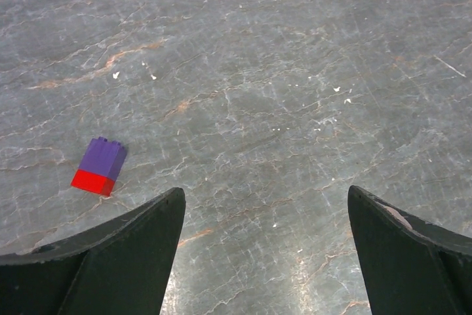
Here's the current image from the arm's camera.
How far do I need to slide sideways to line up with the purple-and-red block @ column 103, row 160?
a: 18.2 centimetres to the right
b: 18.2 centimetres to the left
b: 18.2 centimetres to the left
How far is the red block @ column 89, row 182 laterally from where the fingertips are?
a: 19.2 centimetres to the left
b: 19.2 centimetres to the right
a: 19.2 centimetres to the left
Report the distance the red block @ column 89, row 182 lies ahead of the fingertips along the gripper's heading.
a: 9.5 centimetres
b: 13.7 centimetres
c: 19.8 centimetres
a: 9.5 centimetres
